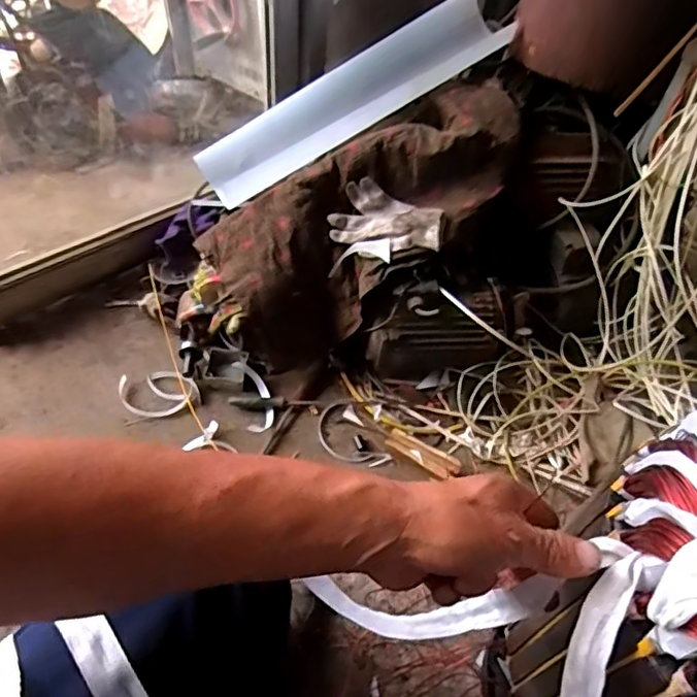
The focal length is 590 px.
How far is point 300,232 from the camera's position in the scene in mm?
992

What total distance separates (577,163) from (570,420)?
0.467 metres

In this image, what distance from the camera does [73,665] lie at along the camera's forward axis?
368mm

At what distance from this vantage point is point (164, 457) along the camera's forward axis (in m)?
0.297

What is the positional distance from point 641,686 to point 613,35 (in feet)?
3.296

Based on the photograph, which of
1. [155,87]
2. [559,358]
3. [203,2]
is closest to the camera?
[559,358]

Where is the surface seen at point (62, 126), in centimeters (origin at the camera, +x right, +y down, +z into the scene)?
(-49.2, -38.2, 100.7)

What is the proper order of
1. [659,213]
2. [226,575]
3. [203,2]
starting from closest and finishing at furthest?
[226,575] < [659,213] < [203,2]

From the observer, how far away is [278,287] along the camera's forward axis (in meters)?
0.966

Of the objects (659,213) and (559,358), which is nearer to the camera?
(659,213)

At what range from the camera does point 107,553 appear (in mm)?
279

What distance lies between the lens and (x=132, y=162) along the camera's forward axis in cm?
144.7

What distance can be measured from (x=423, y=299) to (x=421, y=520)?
0.721 metres

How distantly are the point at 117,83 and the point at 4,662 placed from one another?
1230 millimetres

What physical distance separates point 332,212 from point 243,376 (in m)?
0.336

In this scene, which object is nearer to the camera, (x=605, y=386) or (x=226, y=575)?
(x=226, y=575)

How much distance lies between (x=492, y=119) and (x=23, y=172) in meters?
1.101

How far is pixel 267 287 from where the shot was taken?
0.961m

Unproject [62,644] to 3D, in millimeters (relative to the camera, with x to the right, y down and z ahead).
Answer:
(-183, 190, 375)

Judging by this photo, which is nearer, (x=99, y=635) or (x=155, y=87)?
(x=99, y=635)

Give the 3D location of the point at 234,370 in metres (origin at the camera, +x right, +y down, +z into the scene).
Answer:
(-0.209, 0.041, 1.073)

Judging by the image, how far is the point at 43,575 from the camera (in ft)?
0.891

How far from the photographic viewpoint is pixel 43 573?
27.1cm
